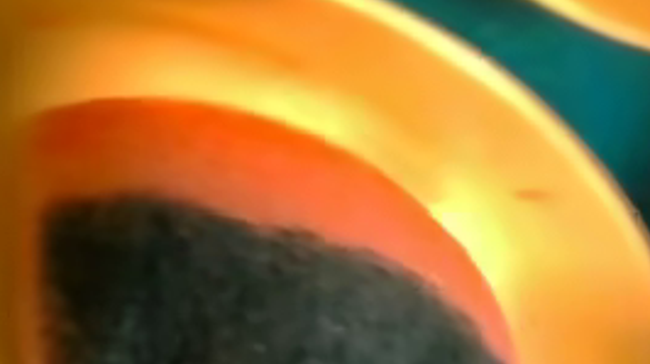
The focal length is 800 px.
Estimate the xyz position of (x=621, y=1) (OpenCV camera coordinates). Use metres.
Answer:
(0.035, -0.022, 0.108)

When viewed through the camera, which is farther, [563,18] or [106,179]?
[563,18]

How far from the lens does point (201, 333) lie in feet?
0.251

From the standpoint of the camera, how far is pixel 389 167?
10.6 centimetres

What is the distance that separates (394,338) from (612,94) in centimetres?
5.6

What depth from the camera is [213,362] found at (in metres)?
0.076

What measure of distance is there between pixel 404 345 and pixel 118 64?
0.043 metres

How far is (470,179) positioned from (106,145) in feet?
0.161

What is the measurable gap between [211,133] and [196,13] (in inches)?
0.52

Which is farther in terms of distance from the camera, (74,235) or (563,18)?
(563,18)

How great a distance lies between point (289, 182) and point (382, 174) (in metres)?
0.018

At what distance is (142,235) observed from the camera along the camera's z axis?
79 millimetres

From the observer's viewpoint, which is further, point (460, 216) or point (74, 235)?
point (460, 216)

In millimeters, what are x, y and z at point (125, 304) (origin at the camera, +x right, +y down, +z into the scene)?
(-20, 12, 76)

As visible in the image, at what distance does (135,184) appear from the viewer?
0.270ft

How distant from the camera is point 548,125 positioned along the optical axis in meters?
0.113

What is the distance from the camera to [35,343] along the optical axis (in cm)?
8.2

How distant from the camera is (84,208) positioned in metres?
0.080

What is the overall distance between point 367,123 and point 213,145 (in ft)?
0.071

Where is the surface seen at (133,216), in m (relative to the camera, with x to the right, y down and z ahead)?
(-0.020, 0.003, 0.080)

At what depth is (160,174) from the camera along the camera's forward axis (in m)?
0.084
